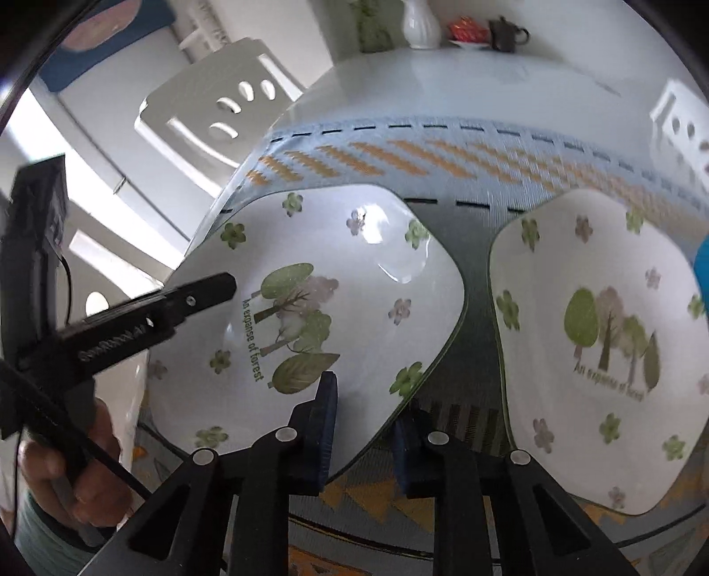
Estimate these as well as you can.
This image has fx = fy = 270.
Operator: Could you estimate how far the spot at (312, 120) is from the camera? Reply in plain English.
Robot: The spot at (312, 120) sits about 276 millimeters away.
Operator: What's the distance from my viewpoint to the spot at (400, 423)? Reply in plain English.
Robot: Somewhere near 85 millimeters.
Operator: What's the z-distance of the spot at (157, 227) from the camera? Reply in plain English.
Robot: The spot at (157, 227) sits about 267 millimeters away.
